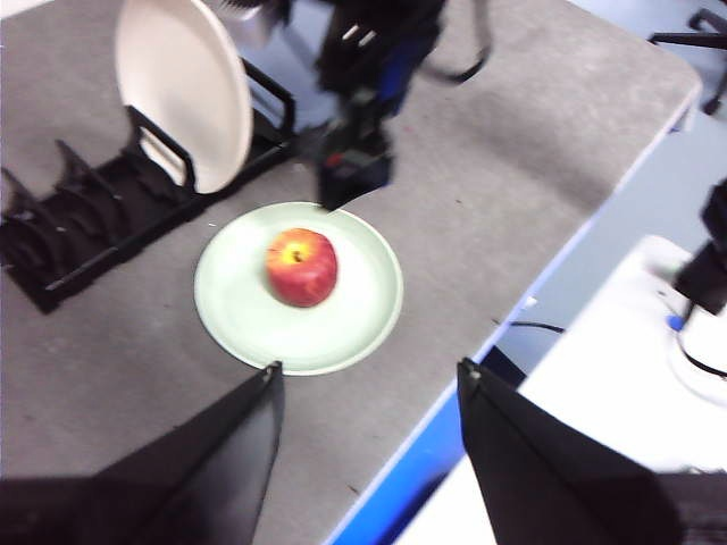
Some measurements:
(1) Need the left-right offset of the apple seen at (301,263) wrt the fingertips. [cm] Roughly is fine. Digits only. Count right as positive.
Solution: -7
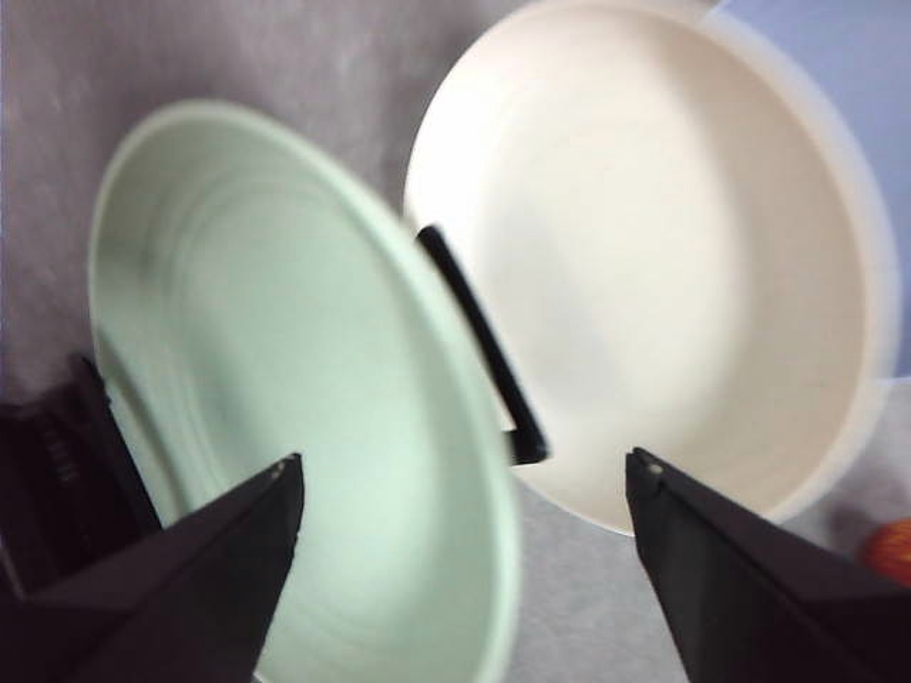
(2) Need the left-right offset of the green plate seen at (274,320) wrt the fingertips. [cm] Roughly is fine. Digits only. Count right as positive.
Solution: -6
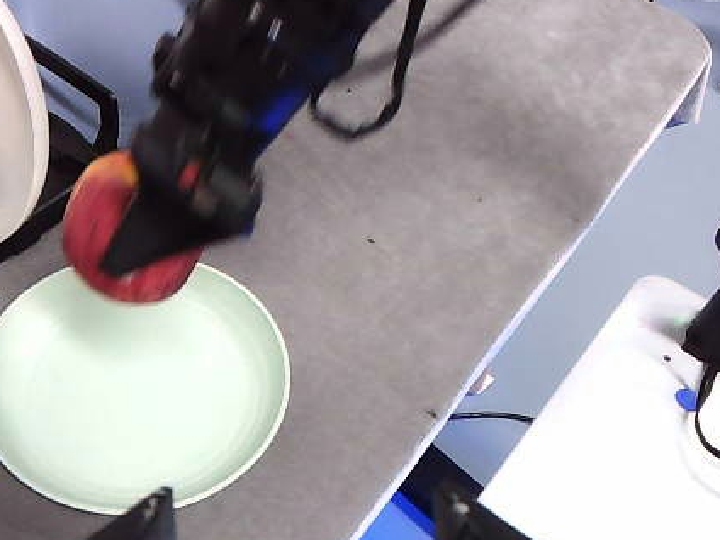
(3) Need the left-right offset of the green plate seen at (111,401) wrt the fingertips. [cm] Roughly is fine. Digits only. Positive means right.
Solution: -13
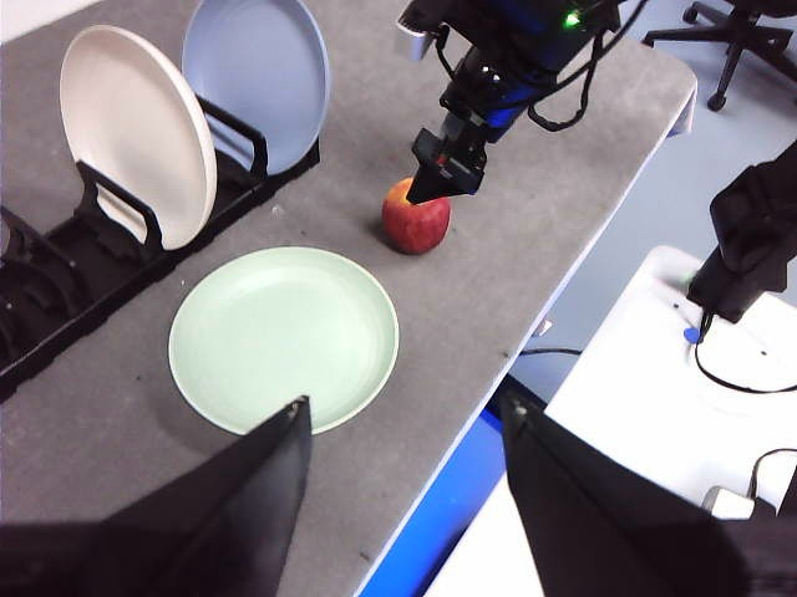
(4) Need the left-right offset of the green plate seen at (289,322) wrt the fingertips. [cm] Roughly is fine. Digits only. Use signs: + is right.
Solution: -11
